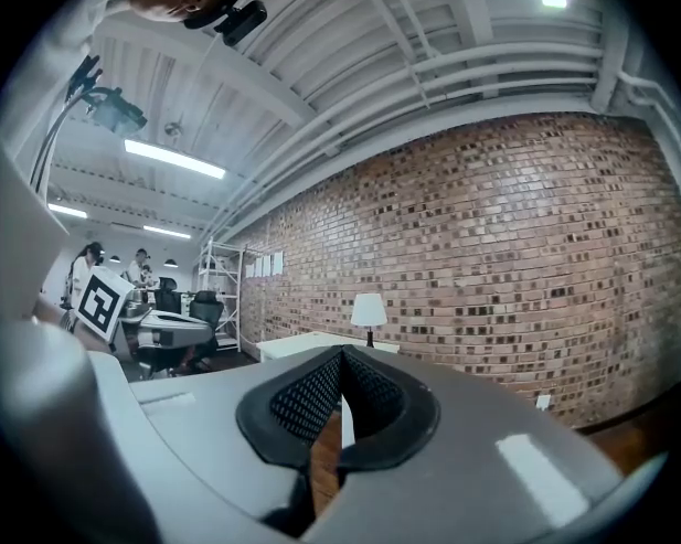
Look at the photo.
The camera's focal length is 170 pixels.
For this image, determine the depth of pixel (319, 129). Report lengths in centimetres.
150.0
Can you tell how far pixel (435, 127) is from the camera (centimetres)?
101.6
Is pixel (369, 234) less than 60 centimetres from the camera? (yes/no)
no
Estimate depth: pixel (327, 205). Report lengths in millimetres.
1668
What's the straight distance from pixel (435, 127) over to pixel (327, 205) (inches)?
50.0
